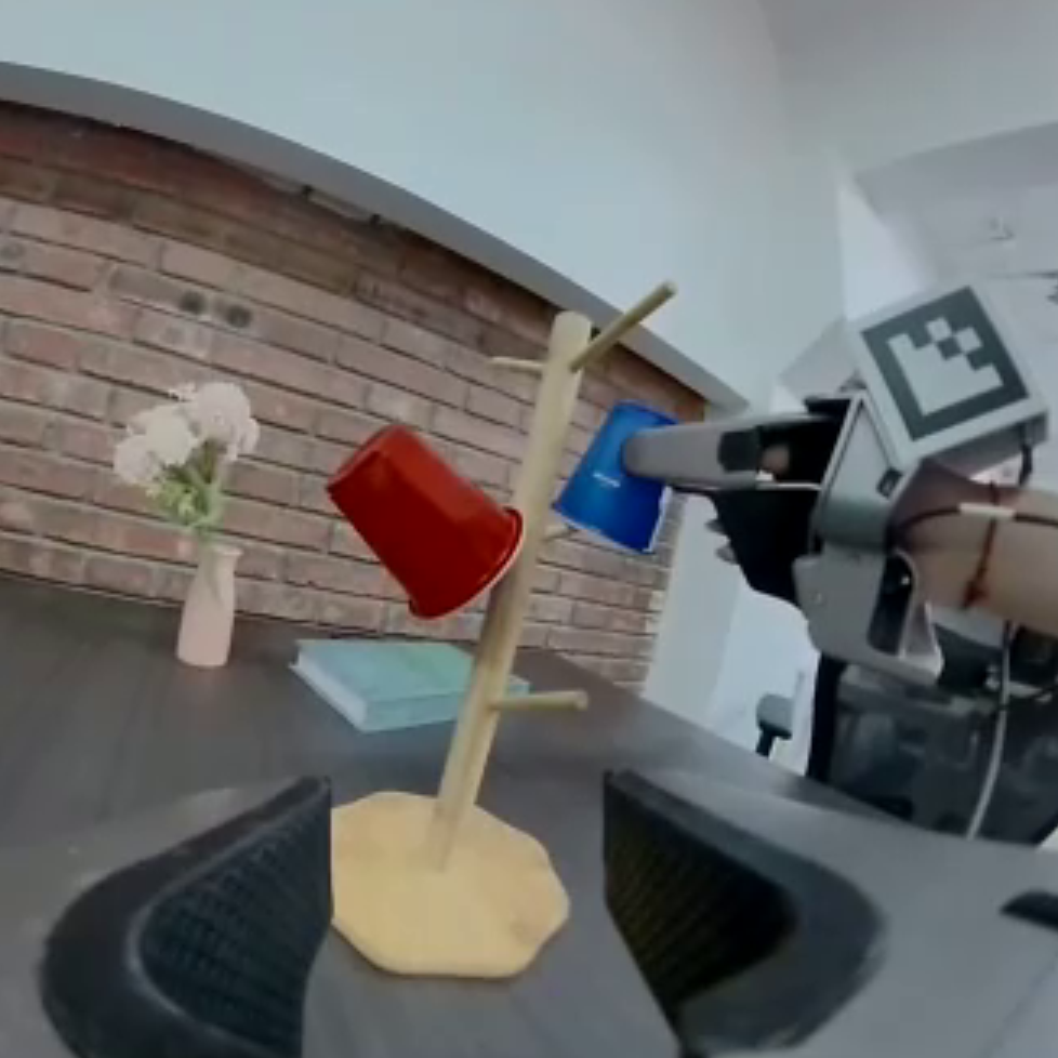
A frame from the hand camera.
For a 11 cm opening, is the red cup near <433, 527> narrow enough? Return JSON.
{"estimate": true}
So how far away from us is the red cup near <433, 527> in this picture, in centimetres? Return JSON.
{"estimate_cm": 21.0}
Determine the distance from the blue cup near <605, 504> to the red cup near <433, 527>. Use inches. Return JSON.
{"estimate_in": 3.9}
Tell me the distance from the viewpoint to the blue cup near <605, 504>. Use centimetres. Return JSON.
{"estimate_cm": 25.4}
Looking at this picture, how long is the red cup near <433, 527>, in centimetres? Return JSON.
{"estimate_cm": 8.2}
